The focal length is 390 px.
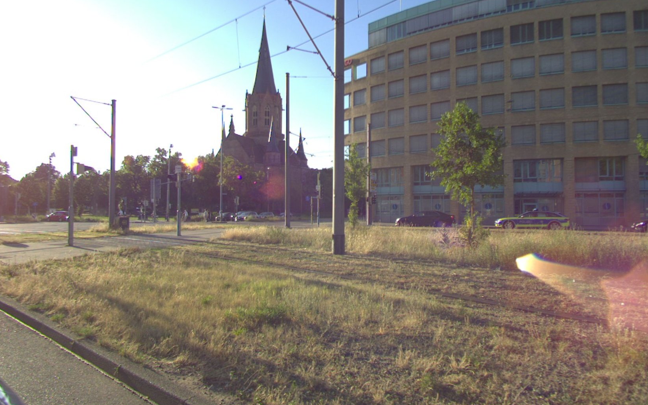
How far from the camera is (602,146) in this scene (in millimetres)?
39557

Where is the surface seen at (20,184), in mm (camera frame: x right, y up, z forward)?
(-53019, 3072, 67037)

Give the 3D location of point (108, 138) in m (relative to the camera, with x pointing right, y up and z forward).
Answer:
(-11.97, 3.47, 21.42)

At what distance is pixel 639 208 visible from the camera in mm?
38757

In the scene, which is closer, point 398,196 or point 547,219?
point 547,219

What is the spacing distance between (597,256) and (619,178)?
134 feet

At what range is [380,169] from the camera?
163 ft

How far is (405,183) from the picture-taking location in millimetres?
47699

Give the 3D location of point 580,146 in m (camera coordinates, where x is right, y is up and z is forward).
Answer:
(25.63, 5.50, 39.99)

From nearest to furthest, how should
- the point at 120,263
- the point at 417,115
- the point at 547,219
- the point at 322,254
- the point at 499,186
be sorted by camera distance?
the point at 120,263
the point at 322,254
the point at 499,186
the point at 547,219
the point at 417,115

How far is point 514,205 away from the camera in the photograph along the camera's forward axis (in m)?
42.3

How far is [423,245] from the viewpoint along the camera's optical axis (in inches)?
487

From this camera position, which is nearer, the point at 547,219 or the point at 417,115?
the point at 547,219

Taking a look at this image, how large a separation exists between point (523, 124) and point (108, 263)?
140 feet

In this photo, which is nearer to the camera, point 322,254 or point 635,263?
point 635,263

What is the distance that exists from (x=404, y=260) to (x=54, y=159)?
84.8 meters

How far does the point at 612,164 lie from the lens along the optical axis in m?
42.8

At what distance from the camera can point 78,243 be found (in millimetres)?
15808

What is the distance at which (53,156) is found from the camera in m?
74.9

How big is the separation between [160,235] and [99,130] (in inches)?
260

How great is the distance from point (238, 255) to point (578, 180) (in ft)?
133

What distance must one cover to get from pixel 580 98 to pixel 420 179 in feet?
57.9

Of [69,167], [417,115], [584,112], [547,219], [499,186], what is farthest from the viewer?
[417,115]
